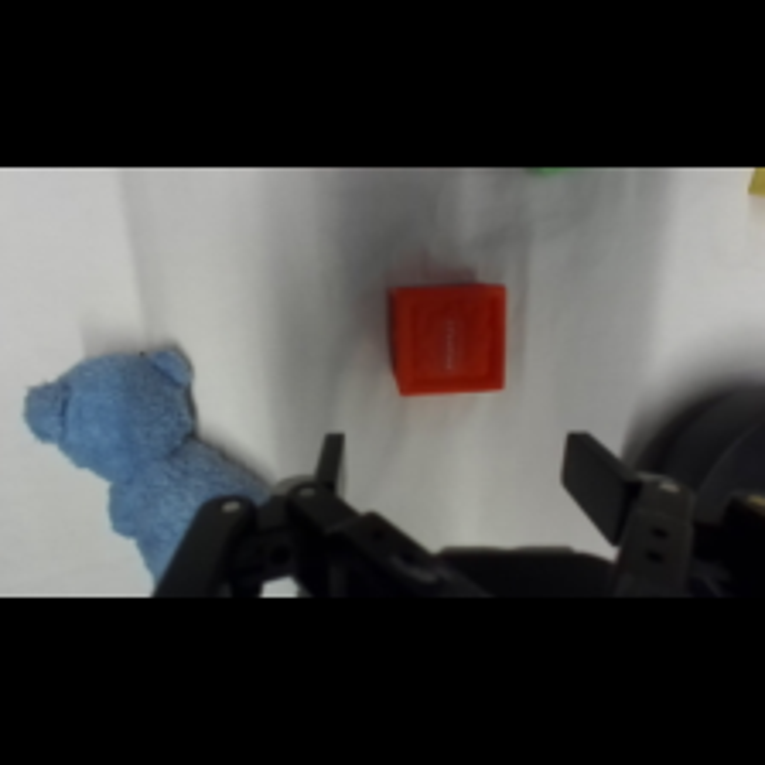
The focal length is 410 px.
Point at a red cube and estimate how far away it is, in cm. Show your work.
Pixel: (449, 336)
Edge pixels: (391, 339), (503, 339)
Span in the image = 503 − 391 = 112 px
True span ≈ 5.8 cm
Depth = focal length × true span / span in the image = 410 × 5.8 / 112 = 21.2 cm
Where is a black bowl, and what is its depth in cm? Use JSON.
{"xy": [718, 432], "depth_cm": 22.9}
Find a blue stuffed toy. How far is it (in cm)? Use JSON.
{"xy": [145, 432], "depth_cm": 22.6}
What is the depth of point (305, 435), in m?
0.27
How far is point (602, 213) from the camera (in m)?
0.25
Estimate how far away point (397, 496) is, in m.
0.29
